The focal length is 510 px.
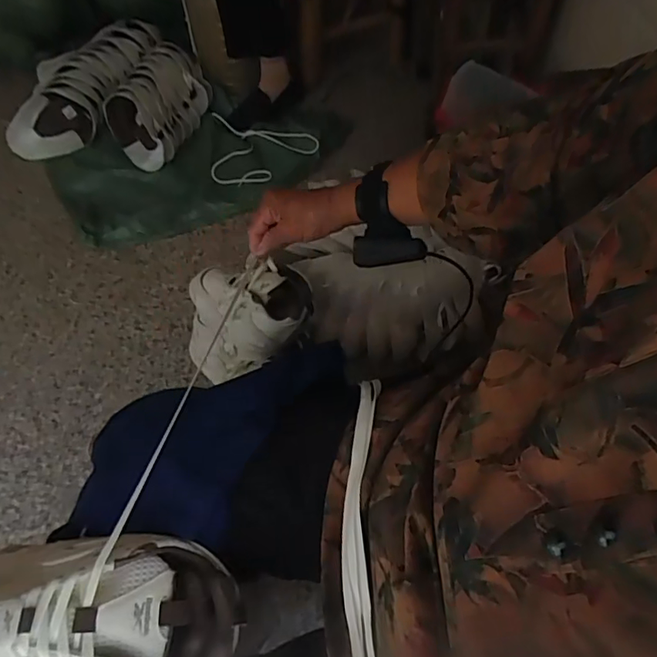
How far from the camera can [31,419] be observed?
0.937 meters

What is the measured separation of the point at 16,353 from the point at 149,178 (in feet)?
1.719

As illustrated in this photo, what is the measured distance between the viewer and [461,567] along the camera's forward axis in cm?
25.5

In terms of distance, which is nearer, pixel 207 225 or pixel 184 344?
pixel 184 344

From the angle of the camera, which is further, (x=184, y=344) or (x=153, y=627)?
(x=184, y=344)

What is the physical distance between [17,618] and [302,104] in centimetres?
127.2

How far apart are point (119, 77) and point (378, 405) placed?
55.23 inches

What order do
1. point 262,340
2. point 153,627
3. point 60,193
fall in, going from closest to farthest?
1. point 153,627
2. point 262,340
3. point 60,193

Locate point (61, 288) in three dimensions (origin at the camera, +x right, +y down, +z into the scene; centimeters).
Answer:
(-58.0, -8.8, 110.9)

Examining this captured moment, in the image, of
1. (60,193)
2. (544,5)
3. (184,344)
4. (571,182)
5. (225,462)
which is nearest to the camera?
(571,182)

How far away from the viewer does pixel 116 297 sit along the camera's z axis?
3.554 feet

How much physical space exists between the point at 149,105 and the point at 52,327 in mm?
633

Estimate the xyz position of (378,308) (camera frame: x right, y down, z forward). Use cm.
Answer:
(8.7, -3.6, 89.5)

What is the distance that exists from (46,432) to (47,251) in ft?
1.526

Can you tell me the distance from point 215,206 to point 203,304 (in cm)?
41.4

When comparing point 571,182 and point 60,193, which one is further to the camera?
point 60,193

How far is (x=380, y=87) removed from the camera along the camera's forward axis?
4.480ft

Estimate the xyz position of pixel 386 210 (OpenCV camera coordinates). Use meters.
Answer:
(0.056, -0.114, 0.492)

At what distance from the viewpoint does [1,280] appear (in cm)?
113.4

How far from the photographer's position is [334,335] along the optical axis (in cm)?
88.9

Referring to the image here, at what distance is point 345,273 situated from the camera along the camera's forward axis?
903 mm

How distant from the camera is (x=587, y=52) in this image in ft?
4.085

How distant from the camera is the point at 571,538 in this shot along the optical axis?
22.5 cm
